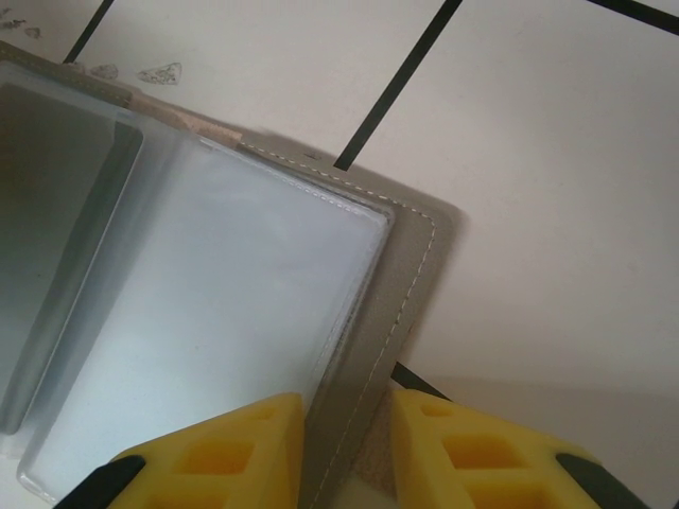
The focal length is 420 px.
**What's the distance to pixel column 422, row 92 from the camera position (centimeters)? Format: JSON**
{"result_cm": 10.5}

**What's the distance to pixel column 571, row 170 from the camera position (centimeters)? Format: JSON**
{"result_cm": 9.4}

**What's the distance to pixel column 21, row 51 from the camera position (centimeters)? Format: JSON**
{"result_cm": 13.8}

**What's the distance to pixel column 536, row 295 from the camera position (centimeters)? Format: JSON**
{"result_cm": 9.2}

**What's the distance to pixel column 551, row 314 from the camera position (centimeters)? Format: JSON**
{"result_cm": 9.0}

**What's the distance to pixel column 471, row 247 from the camera position (centimeters)? Format: JSON**
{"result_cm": 9.6}

**What depth does the camera see pixel column 519, row 332 at (centimeters)? Format: JSON**
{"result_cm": 9.2}

**How much is the distance from pixel column 422, row 92 to pixel column 471, row 247 (centimeters)? Format: JSON**
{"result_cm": 4.1}

